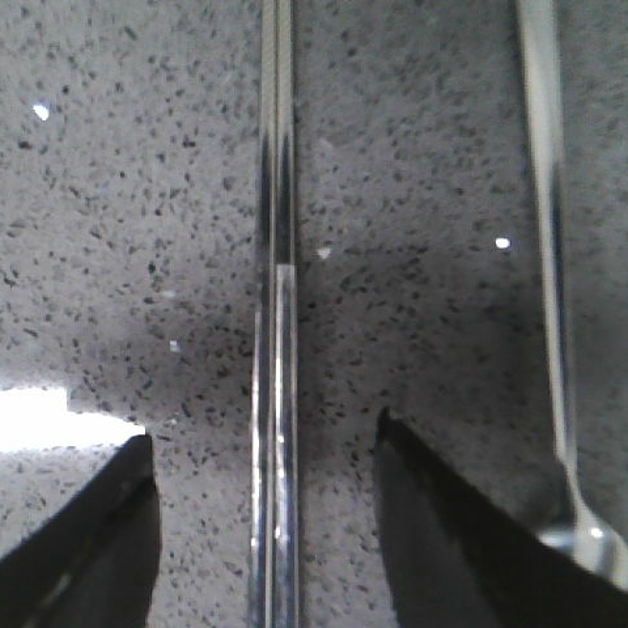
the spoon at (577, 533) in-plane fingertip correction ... 81 millimetres to the right, 47 millimetres down
